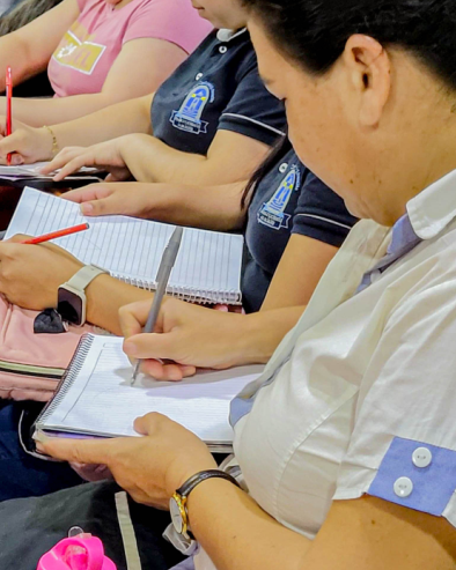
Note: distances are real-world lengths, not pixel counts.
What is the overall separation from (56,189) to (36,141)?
16cm

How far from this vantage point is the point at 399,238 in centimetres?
89

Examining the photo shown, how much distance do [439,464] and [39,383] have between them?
2.32 feet

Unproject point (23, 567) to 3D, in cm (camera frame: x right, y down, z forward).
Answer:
(-21, 29, 116)

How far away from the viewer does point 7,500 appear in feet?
4.52

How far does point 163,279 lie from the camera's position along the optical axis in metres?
1.39

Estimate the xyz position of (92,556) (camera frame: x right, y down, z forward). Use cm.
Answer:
(-13, 25, 104)

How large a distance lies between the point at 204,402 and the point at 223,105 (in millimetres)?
828

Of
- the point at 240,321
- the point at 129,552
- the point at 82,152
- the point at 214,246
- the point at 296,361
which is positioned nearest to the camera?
the point at 296,361

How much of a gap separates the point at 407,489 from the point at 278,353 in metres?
0.33

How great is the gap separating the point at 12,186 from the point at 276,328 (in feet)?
2.76

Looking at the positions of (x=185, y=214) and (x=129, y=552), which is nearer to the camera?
(x=129, y=552)

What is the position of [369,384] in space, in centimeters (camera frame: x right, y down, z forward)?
(10, 7, 82)

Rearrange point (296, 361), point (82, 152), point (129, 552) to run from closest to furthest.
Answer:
point (296, 361) → point (129, 552) → point (82, 152)

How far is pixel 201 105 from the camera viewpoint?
76.9 inches

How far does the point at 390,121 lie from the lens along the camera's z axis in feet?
2.86

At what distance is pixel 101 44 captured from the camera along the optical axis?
2.44 meters

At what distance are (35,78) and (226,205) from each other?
1068mm

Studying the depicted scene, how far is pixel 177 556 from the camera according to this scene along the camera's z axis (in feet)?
3.87

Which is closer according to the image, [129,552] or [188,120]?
[129,552]

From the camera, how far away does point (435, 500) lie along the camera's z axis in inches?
29.2

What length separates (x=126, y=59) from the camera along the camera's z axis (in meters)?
2.30

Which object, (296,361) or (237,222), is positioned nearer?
(296,361)
